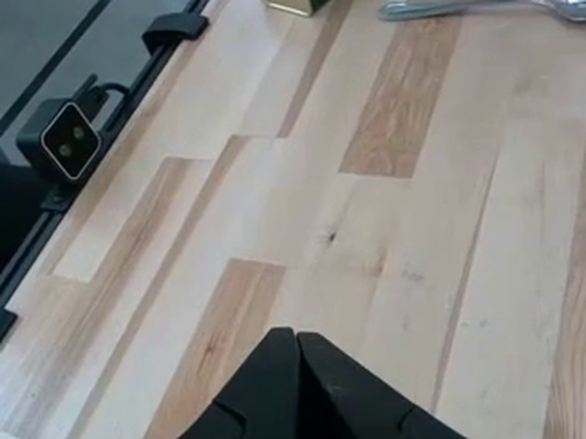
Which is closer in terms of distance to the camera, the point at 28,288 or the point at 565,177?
the point at 565,177

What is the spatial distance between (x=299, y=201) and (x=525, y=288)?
137 mm

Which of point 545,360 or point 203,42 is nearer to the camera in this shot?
point 545,360

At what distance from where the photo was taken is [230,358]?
30.6 cm

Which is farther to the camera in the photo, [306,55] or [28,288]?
[306,55]

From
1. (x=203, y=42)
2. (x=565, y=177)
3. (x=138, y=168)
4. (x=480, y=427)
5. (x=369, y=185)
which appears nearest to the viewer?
(x=480, y=427)

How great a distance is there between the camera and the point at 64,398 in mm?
314

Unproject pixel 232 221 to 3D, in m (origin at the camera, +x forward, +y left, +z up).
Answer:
(0.368, 0.039, -0.001)

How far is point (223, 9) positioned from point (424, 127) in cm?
24.5

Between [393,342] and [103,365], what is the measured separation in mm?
161

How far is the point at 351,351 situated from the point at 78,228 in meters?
0.216

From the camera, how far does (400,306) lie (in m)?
0.303

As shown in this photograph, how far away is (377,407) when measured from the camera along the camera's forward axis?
7.3 centimetres

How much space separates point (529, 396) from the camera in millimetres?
261

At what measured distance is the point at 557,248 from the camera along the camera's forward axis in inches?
11.98

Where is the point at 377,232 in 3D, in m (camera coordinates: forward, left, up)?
(0.337, -0.046, -0.008)

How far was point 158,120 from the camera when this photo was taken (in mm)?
453

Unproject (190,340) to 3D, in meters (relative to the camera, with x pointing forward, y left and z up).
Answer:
(0.319, 0.057, -0.067)

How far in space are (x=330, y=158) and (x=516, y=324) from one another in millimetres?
156

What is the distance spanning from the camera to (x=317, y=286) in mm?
323

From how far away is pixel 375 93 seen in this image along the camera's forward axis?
16.18 inches

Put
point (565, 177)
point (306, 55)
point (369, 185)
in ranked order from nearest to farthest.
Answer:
point (565, 177), point (369, 185), point (306, 55)

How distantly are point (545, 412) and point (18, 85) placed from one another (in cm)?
251.4
